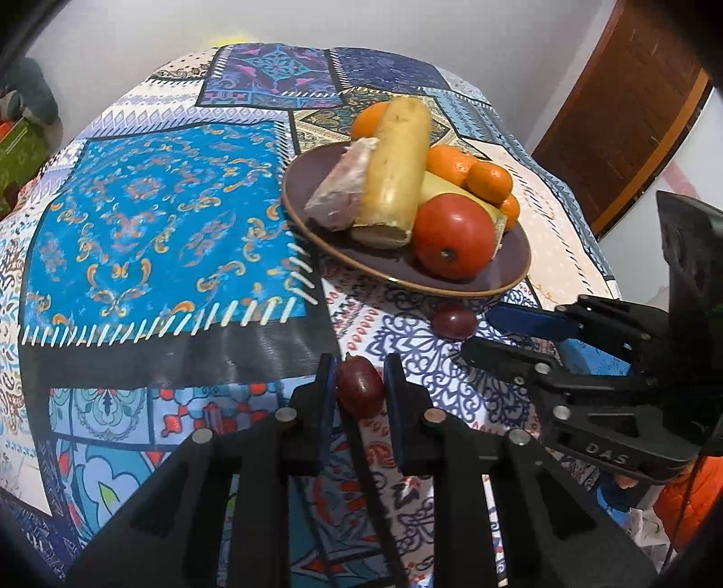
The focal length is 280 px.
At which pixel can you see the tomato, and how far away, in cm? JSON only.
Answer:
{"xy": [452, 234], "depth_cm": 13.4}

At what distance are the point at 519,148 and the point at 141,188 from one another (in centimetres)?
54.3

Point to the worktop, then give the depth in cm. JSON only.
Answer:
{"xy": [149, 234], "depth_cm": 14.0}

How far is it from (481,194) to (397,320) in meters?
0.105

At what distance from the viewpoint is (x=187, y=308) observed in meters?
0.129

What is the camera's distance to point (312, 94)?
12.60 inches

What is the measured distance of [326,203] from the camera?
12.1 cm

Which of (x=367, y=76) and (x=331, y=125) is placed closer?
(x=331, y=125)

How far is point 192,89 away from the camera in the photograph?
24.1 centimetres

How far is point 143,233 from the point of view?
0.139 m

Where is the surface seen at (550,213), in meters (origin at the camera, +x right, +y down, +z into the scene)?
(0.233, -0.097, 0.278)

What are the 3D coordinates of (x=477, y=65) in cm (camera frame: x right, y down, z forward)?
(63.4, -124.7, 105.0)

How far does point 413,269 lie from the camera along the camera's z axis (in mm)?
160

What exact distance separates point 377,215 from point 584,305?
0.150 meters

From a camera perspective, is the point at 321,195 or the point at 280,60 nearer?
the point at 321,195

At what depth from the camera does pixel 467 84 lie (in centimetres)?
42.7

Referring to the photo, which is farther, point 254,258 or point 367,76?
point 367,76

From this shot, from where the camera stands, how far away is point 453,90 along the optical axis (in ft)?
1.312

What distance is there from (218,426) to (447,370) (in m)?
0.123

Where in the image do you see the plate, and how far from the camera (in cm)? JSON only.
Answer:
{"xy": [511, 278], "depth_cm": 16.0}
